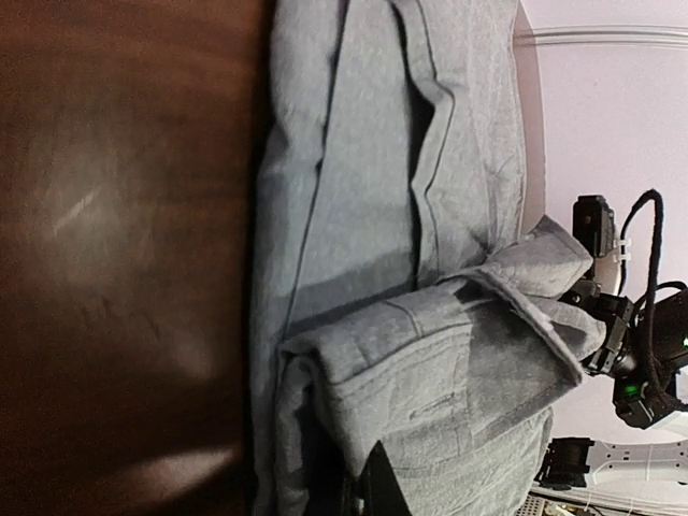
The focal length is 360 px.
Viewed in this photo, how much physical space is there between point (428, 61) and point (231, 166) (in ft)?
0.249

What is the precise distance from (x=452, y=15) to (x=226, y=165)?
110 millimetres

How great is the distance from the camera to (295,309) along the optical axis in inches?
3.23

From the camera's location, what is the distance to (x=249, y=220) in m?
0.073

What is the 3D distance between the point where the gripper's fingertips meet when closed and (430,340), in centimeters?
3.9

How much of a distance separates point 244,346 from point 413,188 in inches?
2.74

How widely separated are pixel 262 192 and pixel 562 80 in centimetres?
75.0

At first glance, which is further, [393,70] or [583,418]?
[583,418]

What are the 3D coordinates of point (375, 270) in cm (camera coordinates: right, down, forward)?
(0.7, 0.0, 10.4)

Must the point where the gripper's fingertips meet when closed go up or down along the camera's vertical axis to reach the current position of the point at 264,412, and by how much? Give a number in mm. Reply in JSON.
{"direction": "up", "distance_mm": 20}

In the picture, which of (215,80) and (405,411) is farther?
(405,411)

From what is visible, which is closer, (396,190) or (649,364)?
(396,190)

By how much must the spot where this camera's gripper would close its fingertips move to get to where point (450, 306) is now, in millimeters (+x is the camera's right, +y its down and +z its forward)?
(29, -41, 16)

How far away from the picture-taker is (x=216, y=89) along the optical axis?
61 millimetres

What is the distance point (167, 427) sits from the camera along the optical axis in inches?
2.31

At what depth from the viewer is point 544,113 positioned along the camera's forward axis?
0.597 m

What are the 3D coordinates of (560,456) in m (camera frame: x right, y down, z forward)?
(0.339, 0.306, 0.470)

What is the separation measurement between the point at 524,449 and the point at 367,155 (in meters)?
0.157

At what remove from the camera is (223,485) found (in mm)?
70

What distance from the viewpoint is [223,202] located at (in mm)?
67

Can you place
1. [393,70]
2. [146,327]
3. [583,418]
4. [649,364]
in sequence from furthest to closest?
[583,418]
[649,364]
[393,70]
[146,327]

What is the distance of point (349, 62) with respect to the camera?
3.25 inches

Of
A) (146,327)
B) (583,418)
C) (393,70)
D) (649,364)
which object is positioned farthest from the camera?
(583,418)

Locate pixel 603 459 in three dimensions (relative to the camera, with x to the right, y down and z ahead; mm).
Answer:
(388, 296, 414)

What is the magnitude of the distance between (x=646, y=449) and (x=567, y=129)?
583 mm

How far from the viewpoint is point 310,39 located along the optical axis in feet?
0.237

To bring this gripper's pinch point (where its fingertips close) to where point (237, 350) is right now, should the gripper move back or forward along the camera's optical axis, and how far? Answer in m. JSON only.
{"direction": "back", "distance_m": 0.020}
